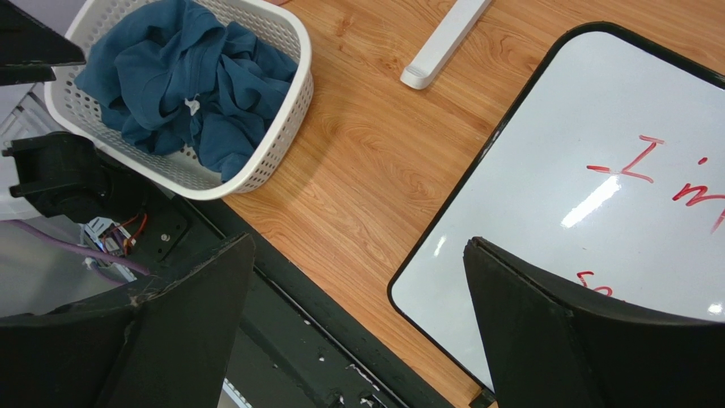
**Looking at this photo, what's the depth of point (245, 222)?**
0.476 metres

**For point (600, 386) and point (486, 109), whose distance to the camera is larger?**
point (486, 109)

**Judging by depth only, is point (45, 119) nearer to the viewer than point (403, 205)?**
no

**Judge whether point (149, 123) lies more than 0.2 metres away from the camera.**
yes

